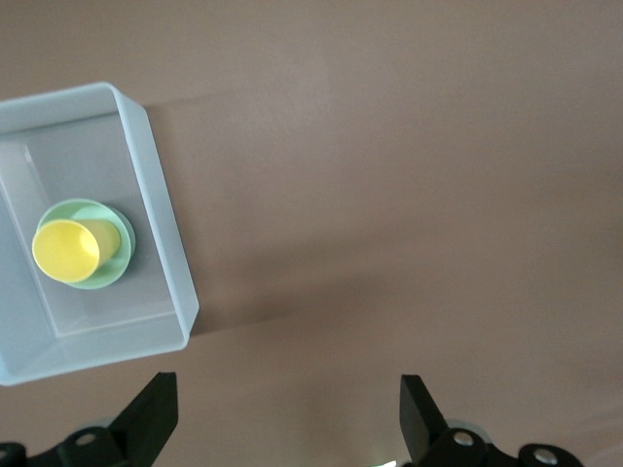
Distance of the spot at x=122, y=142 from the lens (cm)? 51.3
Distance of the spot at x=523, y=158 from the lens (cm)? 54.9
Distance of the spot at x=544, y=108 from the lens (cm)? 53.6
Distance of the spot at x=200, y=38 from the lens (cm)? 49.4
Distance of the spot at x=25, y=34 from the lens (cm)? 48.2
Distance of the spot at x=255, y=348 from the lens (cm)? 58.5
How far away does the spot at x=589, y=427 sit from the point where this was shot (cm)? 64.9
